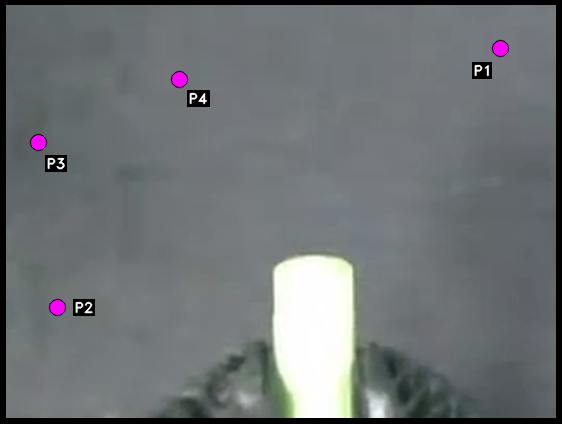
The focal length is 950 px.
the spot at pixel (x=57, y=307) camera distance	16.4 centimetres
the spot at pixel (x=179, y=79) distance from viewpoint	14.8 centimetres
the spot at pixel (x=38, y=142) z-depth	15.3 centimetres
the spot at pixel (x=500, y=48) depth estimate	14.1 centimetres
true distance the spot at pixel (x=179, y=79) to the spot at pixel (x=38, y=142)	2.5 centimetres
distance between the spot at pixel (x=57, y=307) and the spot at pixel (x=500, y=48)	8.4 centimetres
